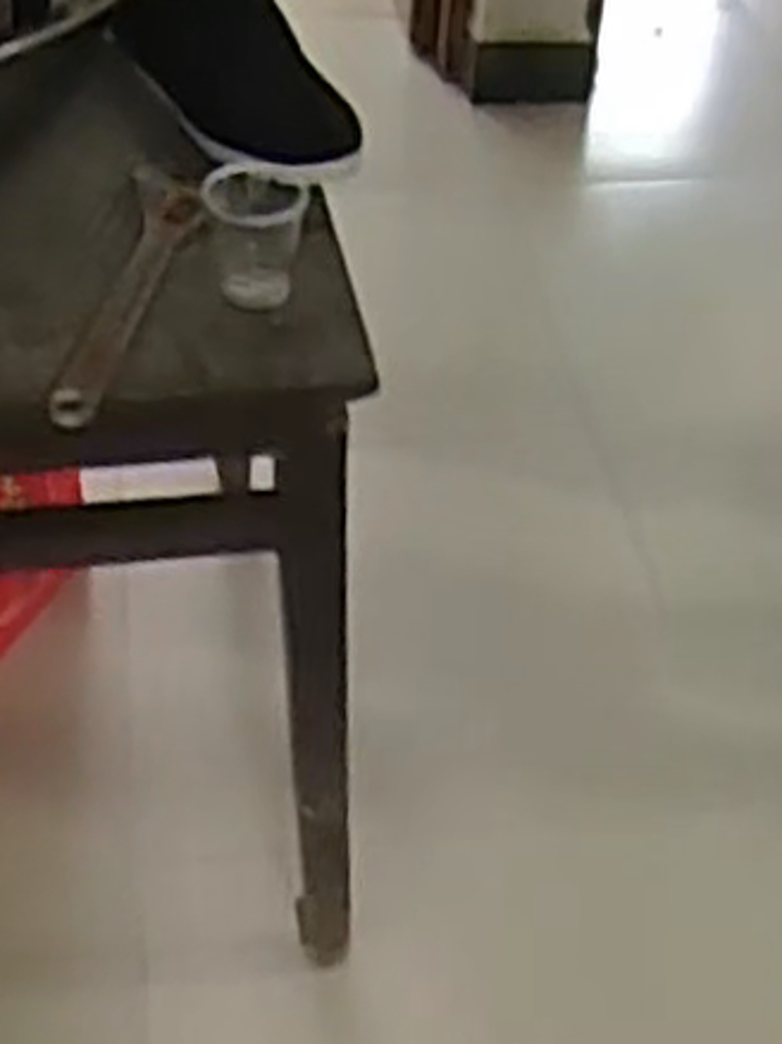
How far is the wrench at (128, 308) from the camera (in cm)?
107.5
